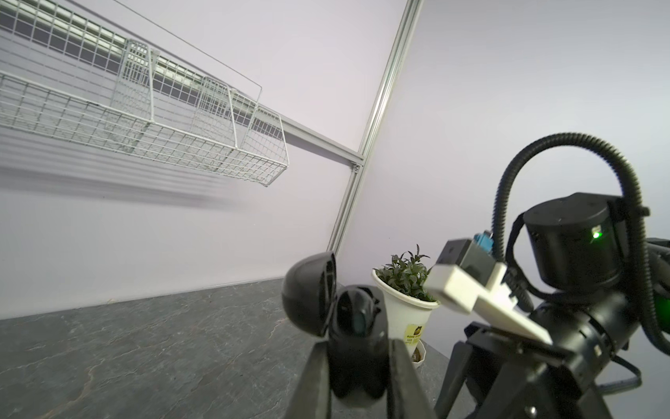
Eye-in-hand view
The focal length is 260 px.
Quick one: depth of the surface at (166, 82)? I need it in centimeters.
~44.4cm.
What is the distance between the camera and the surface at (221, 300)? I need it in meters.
~0.583m.
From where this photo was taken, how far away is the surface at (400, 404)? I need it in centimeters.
~6.7cm.
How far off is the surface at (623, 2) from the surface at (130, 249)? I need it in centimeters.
~115.1cm.
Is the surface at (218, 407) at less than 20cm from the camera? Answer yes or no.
No.
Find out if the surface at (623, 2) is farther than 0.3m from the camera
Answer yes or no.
Yes.
